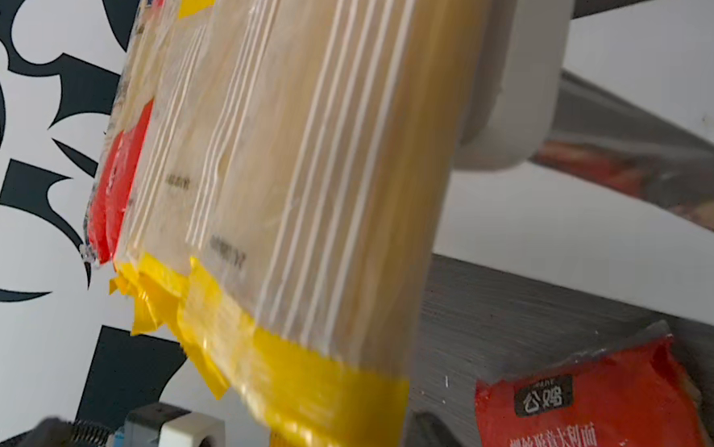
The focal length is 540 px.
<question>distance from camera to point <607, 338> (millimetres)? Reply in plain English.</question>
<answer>It's about 481 millimetres away.</answer>
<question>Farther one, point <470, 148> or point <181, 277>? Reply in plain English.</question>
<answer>point <181, 277></answer>
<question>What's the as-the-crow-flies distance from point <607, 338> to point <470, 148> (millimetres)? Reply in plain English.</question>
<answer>Around 407 millimetres.</answer>
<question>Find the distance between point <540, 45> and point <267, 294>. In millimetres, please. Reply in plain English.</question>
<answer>About 75 millimetres, straight-line.</answer>
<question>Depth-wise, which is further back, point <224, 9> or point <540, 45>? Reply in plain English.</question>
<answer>Probably point <224, 9>.</answer>
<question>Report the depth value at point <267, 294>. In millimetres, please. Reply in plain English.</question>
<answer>Approximately 121 millimetres.</answer>
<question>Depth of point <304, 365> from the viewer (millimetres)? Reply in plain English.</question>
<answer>About 111 millimetres.</answer>
